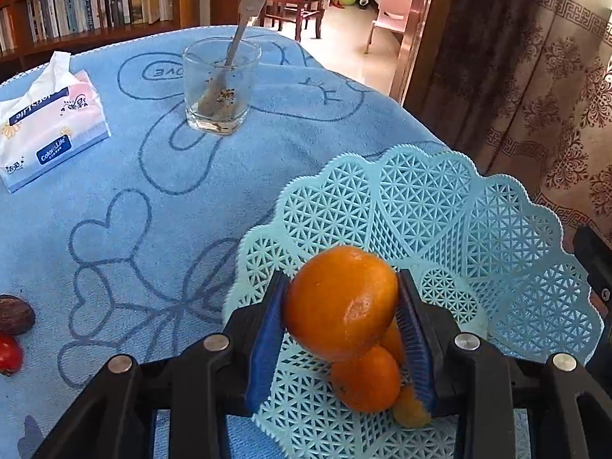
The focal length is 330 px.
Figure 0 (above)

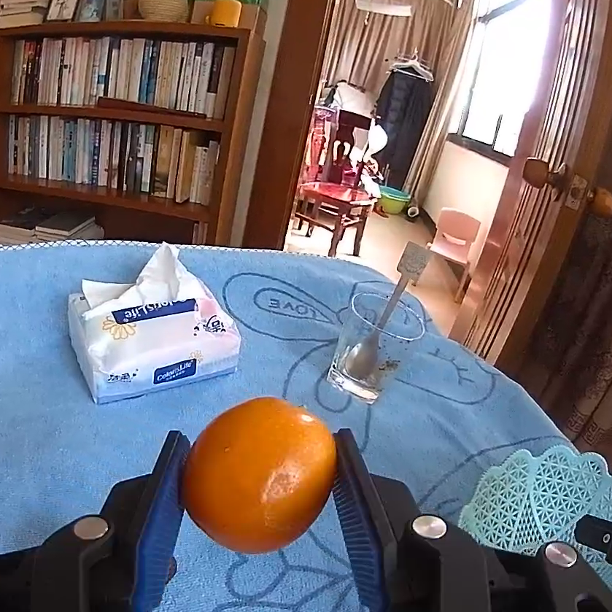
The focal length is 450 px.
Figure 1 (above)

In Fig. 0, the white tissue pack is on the left.
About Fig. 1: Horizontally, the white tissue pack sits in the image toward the left.
